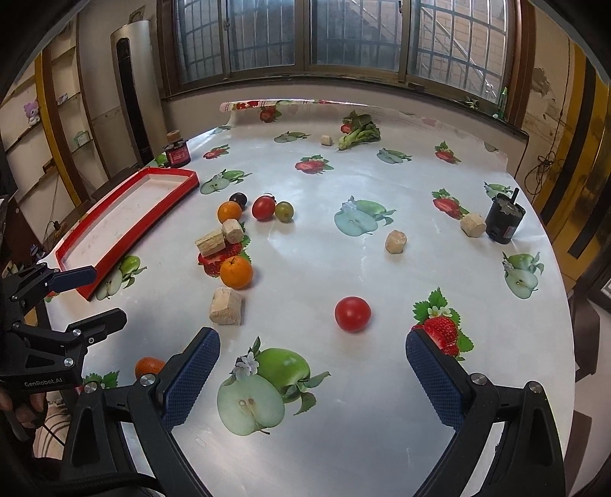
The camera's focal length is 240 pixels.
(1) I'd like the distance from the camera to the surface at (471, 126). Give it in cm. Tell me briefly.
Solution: Approximately 89.1 centimeters.
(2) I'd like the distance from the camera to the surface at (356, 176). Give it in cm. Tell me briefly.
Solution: Approximately 40.2 centimeters.
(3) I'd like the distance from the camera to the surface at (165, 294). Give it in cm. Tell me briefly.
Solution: Approximately 23.9 centimeters.
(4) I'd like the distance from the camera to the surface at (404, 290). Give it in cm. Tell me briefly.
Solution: Approximately 24.2 centimeters.
